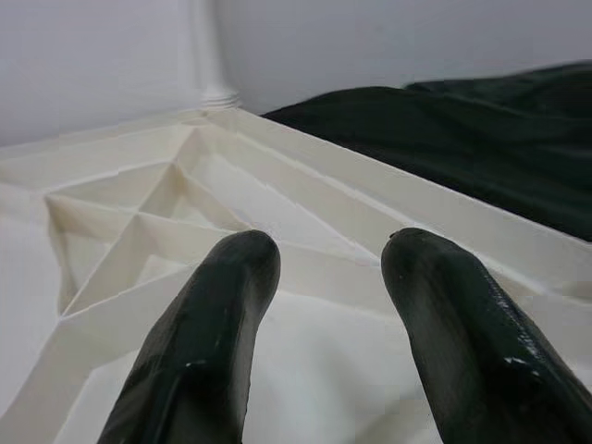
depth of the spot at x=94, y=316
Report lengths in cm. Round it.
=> 17 centimeters.
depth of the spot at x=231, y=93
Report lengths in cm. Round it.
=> 48 centimeters.
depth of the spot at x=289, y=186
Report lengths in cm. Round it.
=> 32 centimeters.
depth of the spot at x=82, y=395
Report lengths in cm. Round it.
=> 16 centimeters.
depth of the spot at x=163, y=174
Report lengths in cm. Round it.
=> 30 centimeters.
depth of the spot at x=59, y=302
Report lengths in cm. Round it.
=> 19 centimeters.
